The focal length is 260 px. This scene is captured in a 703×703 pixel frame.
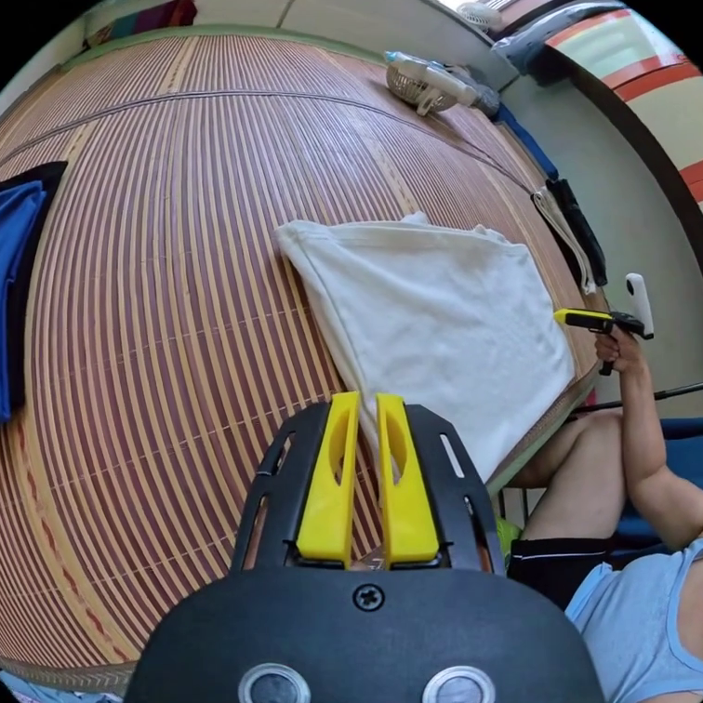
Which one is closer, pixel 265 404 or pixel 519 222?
pixel 265 404

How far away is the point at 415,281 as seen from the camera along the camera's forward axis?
1.049ft

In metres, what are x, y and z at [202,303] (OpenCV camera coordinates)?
(-0.133, -0.047, 0.215)

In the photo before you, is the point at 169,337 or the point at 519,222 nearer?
the point at 169,337

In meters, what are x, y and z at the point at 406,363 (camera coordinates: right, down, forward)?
(0.061, 0.012, 0.284)

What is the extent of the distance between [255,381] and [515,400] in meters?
0.41

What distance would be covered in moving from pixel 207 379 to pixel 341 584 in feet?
0.66

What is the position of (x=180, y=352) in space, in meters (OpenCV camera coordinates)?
(-0.143, -0.004, 0.195)

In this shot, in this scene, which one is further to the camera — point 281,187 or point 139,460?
point 281,187

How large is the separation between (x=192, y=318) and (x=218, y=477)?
13.7cm

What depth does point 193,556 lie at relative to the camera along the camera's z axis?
0.15m

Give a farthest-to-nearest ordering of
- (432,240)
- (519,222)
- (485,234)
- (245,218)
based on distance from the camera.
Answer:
(519,222)
(485,234)
(432,240)
(245,218)

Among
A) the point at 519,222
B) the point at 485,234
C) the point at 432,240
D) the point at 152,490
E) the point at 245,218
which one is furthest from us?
the point at 519,222

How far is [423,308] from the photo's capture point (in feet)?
1.04

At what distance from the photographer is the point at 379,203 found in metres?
0.36

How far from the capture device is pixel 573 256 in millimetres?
804

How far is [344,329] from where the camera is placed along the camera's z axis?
0.801ft

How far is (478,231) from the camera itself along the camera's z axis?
0.47 meters

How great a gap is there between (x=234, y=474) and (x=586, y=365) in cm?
94.5

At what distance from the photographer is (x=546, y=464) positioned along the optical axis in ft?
1.97

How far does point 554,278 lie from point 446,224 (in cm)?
51.9

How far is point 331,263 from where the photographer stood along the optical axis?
0.846 ft

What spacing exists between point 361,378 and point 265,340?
0.10 metres
